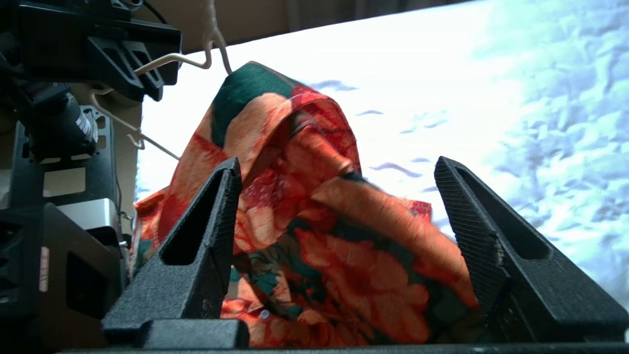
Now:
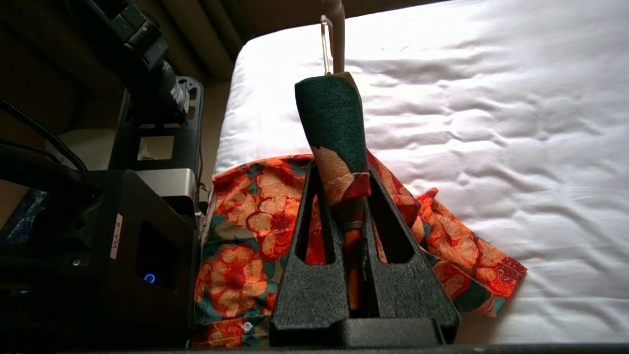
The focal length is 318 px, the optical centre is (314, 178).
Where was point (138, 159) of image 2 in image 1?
[45, 195]
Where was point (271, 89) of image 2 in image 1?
[185, 112]
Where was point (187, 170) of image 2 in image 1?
[106, 200]
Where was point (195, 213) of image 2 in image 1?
[120, 243]
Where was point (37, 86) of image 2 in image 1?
out of view
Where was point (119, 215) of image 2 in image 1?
[44, 248]
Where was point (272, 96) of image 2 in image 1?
[188, 118]
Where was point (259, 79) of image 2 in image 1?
[172, 103]
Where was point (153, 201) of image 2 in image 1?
[76, 232]
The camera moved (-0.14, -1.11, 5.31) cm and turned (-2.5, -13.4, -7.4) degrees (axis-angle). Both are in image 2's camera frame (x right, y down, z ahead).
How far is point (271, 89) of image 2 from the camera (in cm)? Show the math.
Match in image 1: (185, 112)
Lens distortion: small
With the camera's turn undone = (185, 112) rotated by (2.5, 13.4, 7.4) degrees = (274, 91)
Shift in x = 274 - 271 = 3 px, too small to triangulate
Depth: about 62.1 cm
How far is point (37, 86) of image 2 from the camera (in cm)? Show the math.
Match in image 1: out of view, so can't triangulate
Depth: about 148.3 cm
